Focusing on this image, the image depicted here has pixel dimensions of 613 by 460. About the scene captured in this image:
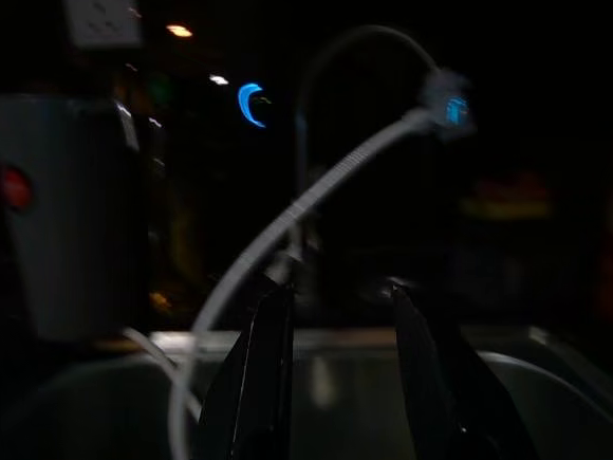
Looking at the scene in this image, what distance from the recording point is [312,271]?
0.487 m

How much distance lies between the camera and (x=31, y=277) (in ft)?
1.365

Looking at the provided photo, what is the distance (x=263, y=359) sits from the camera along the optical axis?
78 mm

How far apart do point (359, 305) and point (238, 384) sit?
43.7 cm

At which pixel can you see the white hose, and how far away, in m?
[289,224], 0.375 m

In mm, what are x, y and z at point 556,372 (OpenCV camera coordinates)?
(239, 137, 400)

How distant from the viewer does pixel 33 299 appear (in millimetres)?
424

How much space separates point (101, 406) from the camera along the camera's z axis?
1.397 ft

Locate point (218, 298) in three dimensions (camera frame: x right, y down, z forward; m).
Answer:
(-0.073, 0.057, 0.351)

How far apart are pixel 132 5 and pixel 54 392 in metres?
0.428

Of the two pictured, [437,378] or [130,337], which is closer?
[437,378]

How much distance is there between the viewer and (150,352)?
446 mm

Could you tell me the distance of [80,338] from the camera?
0.434 meters

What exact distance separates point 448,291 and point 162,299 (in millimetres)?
343

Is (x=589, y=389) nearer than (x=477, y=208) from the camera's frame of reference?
Yes

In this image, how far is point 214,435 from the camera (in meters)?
0.065

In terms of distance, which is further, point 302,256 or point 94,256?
point 302,256

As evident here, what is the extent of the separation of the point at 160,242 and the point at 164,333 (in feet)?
0.329
